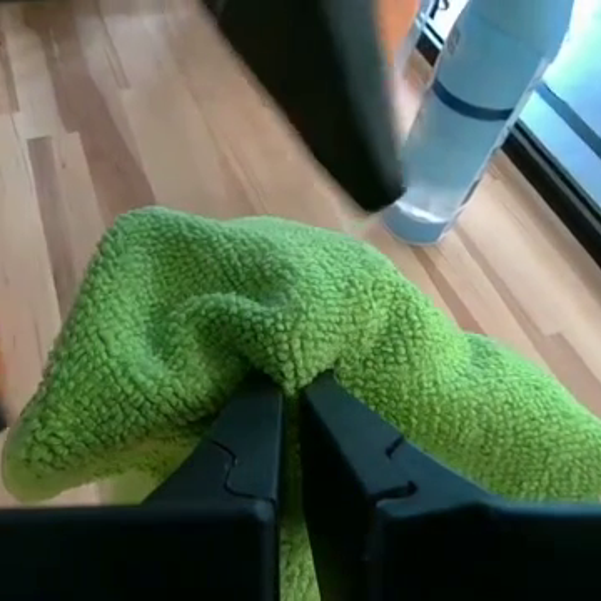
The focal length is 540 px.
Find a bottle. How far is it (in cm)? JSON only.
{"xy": [506, 35], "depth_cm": 28.3}
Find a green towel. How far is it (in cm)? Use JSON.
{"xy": [217, 299], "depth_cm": 10.5}
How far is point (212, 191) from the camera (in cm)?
44.4
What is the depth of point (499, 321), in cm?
39.4
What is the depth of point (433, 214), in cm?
39.6
